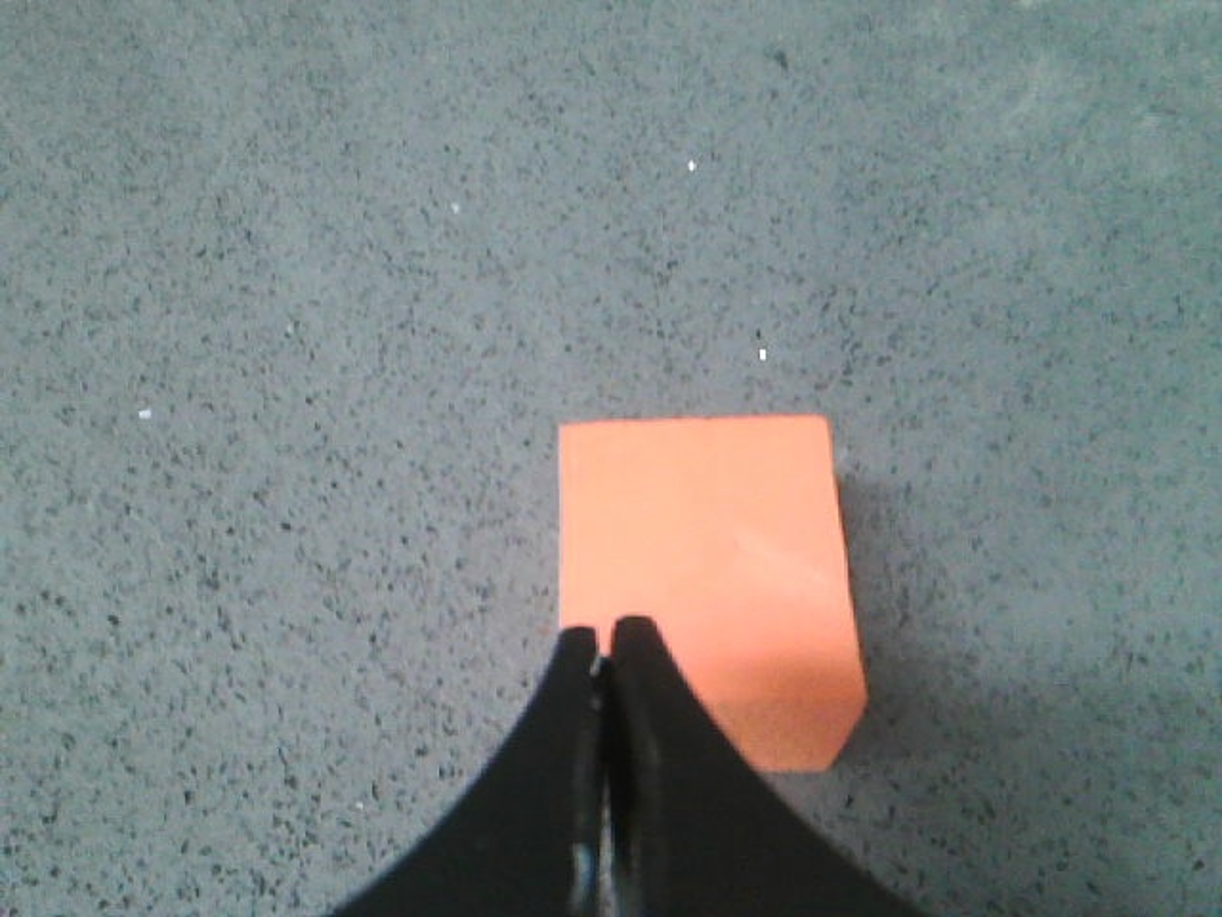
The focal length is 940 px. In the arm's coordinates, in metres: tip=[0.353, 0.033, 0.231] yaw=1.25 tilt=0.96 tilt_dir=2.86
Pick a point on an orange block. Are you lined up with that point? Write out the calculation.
Orange block: pixel (697, 520)
Spot straight below the gripper: (658, 875)
Error right in the image ≈ 0.013 m
Error up in the image ≈ 0.057 m
Image right, in the arm's axes = (cos(yaw), sin(yaw)) = (cos(1.25), sin(1.25)) = (0.315, 0.949)
Image up, in the arm's axes = (-sin(yaw), cos(yaw)) = (-0.949, 0.315)
Move = error right × image right + error up × image up = 0.013 × (0.315, 0.949) + 0.057 × (-0.949, 0.315) = (-0.050, 0.030) m
Target = tip + move = (0.353, 0.033) + (-0.050, 0.030) = (0.303, 0.063) m
Distance to move = √((-0.050)² + 0.030²) = 0.058 m
Lined up (within 0.02 m)? 0.058 ≥ 0.02, so no
